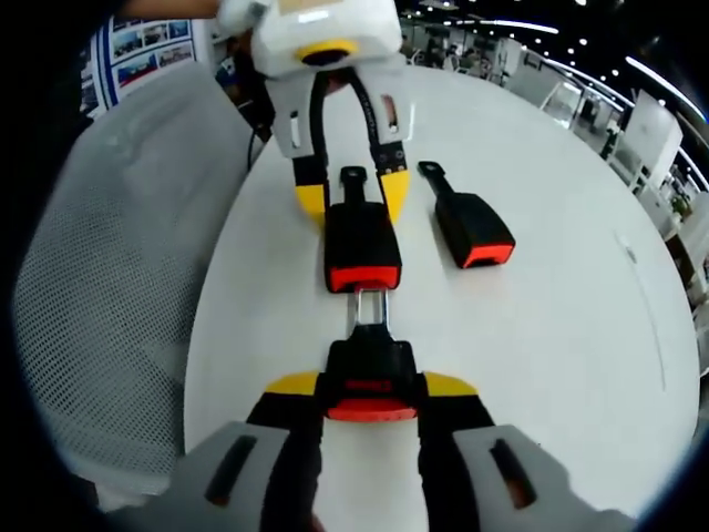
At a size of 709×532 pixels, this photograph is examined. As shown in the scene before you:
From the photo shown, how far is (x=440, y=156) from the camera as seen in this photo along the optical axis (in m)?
0.28

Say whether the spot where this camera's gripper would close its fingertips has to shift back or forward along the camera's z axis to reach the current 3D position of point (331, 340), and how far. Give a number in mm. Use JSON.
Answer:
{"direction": "forward", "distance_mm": 20}

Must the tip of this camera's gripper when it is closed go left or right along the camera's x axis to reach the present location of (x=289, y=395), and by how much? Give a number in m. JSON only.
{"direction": "left", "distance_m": 0.033}

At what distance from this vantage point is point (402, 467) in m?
0.10

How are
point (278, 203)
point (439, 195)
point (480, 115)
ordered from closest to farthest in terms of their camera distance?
point (439, 195)
point (278, 203)
point (480, 115)

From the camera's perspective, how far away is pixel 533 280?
170 millimetres

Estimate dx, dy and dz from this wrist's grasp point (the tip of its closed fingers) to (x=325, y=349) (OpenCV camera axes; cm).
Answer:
(-2.7, -1.3, 1.7)

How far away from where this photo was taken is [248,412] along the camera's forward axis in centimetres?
11.6

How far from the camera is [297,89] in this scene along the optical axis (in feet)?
0.38

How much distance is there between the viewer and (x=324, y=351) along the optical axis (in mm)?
142

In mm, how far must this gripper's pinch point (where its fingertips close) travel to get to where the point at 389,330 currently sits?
32

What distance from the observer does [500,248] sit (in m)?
0.16

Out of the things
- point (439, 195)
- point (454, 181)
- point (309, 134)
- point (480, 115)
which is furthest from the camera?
point (480, 115)

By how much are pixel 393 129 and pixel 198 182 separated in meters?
0.21

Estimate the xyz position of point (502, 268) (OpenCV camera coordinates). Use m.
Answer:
(0.121, -0.003, 0.176)

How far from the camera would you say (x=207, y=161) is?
208 mm

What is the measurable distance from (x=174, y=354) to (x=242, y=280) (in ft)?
0.30

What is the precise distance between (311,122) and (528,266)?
0.714ft

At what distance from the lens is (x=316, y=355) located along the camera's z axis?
14.0 centimetres

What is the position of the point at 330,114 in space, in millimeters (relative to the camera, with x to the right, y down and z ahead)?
(-59, -295, 366)

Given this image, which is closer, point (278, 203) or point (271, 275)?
point (271, 275)

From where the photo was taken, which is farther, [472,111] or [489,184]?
[472,111]

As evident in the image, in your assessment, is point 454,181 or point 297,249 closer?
point 297,249

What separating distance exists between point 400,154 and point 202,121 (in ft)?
0.81

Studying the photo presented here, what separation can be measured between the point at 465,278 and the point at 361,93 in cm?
15.5

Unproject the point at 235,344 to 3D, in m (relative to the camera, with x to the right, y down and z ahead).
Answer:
(-0.088, 0.050, 0.141)

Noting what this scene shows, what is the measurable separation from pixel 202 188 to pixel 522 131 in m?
0.67
